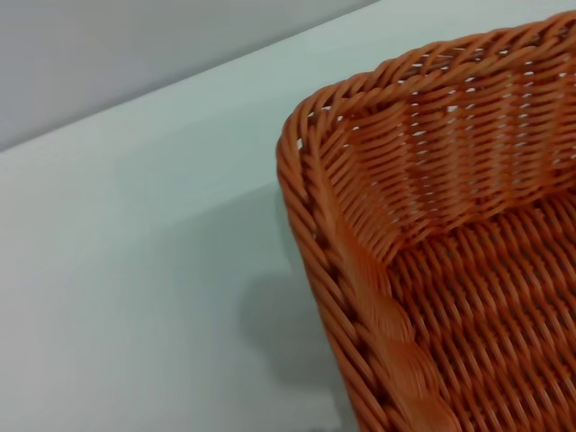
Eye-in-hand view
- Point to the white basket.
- I can't tell, because I don't see any white basket.
- The orange basket at <431, 260> or point <33, 85>, which one's closer?
- the orange basket at <431, 260>
- What's the spatial distance between point <240, 167> and point <48, 210>?
- 0.118 m
- Which is the closer of the two, point <286, 157> or point <222, 202>?
- point <286, 157>
